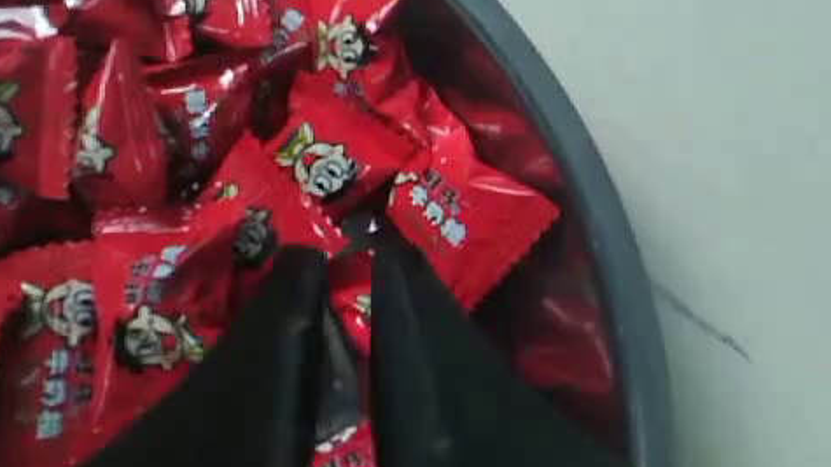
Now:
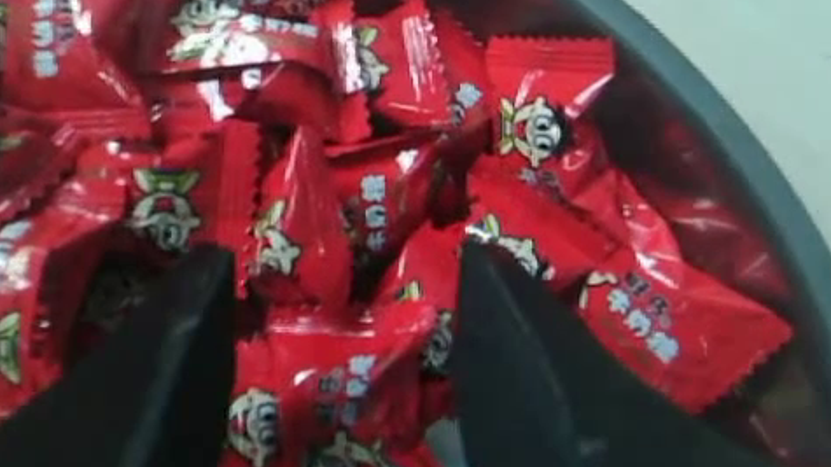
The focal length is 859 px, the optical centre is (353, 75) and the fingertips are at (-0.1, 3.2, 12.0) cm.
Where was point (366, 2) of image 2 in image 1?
out of view
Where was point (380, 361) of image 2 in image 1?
[188, 249]
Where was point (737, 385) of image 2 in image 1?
[517, 263]
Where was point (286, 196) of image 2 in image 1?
[99, 104]
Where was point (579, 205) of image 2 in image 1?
[383, 112]
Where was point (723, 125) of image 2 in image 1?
[505, 35]
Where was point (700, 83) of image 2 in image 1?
out of view
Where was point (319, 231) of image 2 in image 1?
[133, 137]
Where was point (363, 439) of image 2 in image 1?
[166, 314]
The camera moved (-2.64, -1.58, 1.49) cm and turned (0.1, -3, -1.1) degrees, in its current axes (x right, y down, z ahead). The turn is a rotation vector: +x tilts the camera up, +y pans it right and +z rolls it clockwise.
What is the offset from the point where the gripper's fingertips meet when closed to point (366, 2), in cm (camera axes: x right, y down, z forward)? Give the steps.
In image 1: out of view, so can't triangulate
Depth by eye ~ 17.3 cm
Right of the camera = (x - centre x) * depth / focal length = (366 - 353) * 17.3 / 859 = 0.3 cm
Down from the camera = (y - centre y) * depth / focal length = (2 - 75) * 17.3 / 859 = -1.5 cm
From the fingertips = (right, down, depth) - fingertips = (0.3, -1.5, 17.3) - (-0.1, 3.2, 12.0) = (0.4, -4.7, 5.3) cm
Would the fingertips close on that exact spot? no
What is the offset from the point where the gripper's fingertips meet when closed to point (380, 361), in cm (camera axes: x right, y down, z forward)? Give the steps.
In image 1: (188, 249)
Lens distortion: small
Corrected for the turn = (188, 249) rotated by (-0.1, 3, 1.1) degrees = (231, 246)
Parallax in x = 231 - 380 = -149 px
Pixels from centre = 231 - 353 = -122 px
Depth = (focal length * move right - pixels from centre * move ahead) / parallax = (859 * (-2.64) - (-122) * 1.49) / (-149) = (-2267.76 - (-181.78)) / (-149) = -2085.98 / (-149) = 14.0 cm
Right of the camera = (x - centre x) * depth / focal length = (380 - 353) * 14.0 / 859 = 0.4 cm
Down from the camera = (y - centre y) * depth / focal length = (361 - 75) * 14.0 / 859 = 4.7 cm
From the fingertips = (right, down, depth) - fingertips = (0.4, 4.7, 14.0) - (-0.1, 3.2, 12.0) = (0.5, 1.5, 2.0) cm
Would the fingertips close on that exact spot? no
